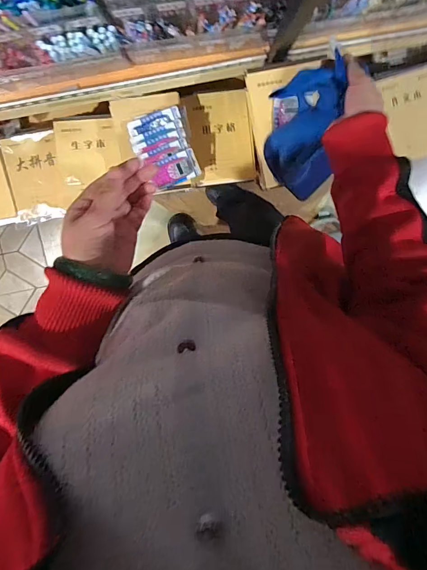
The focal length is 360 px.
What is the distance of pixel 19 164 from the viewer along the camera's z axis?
1.01 meters

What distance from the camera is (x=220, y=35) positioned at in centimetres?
61.9

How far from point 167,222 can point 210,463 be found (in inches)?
44.87

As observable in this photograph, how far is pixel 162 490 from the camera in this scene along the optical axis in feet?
0.64

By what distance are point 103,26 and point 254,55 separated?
1.053 ft

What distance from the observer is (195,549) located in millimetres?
183

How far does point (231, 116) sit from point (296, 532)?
927mm

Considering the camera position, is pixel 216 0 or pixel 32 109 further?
pixel 32 109

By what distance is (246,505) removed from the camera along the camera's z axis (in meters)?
0.19

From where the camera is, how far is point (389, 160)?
0.35m

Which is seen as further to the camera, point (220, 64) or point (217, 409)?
point (220, 64)

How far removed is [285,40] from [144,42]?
28.0 cm

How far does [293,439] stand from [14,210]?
1.14 meters

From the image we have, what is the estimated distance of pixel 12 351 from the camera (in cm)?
33.7

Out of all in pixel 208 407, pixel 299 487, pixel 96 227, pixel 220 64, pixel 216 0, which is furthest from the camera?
pixel 220 64

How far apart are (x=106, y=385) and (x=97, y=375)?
16 mm

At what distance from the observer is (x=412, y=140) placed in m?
0.96

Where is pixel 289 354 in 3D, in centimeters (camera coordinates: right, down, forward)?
(4.2, 3.2, 21.0)

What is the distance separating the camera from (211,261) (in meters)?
0.37

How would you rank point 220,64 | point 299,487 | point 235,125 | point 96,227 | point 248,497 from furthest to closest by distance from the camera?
point 235,125, point 220,64, point 96,227, point 248,497, point 299,487

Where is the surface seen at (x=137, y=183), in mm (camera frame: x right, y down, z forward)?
(-81, -114, 372)

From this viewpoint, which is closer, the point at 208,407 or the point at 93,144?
the point at 208,407

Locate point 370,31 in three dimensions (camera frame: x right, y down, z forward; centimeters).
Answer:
(35.3, -56.7, 67.7)
